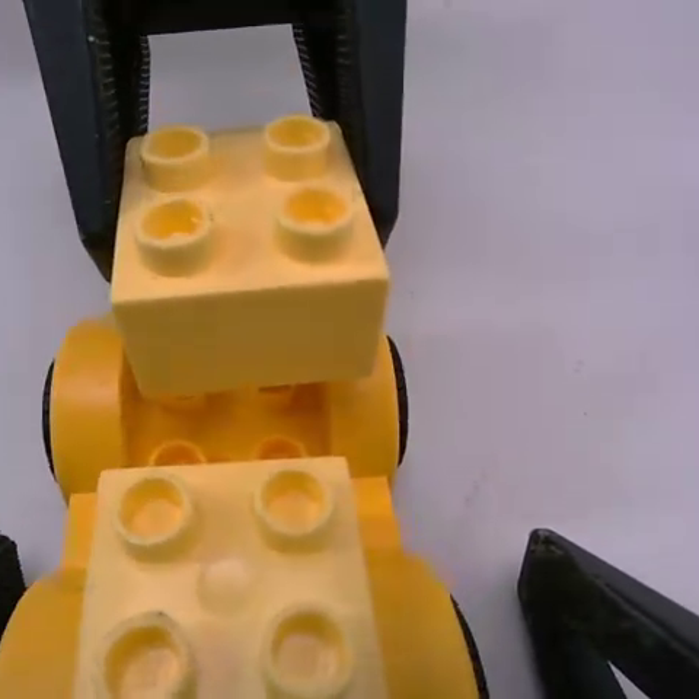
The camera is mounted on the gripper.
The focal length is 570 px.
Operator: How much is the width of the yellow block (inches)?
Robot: 1.3in
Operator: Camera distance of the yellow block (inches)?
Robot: 2.8in
